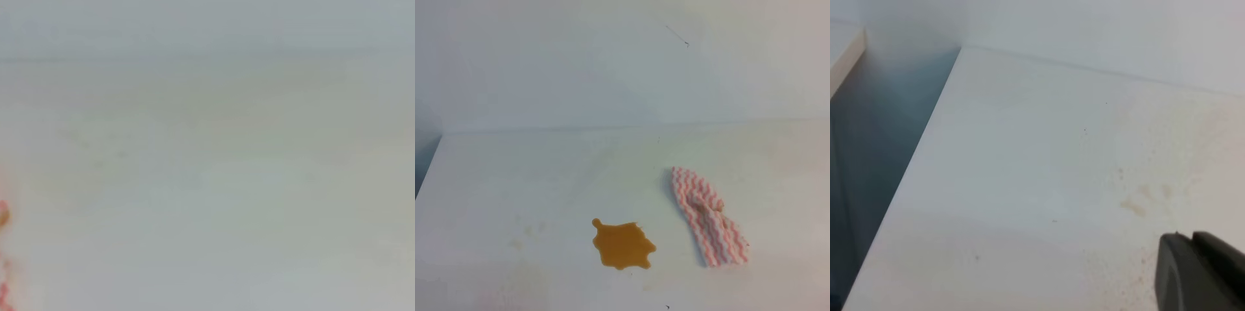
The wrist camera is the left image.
lens-to-point (69, 27) distance (m) ... 0.62
distance camera to point (183, 124) (m) ... 0.52
point (138, 12) depth value (m) ... 0.62
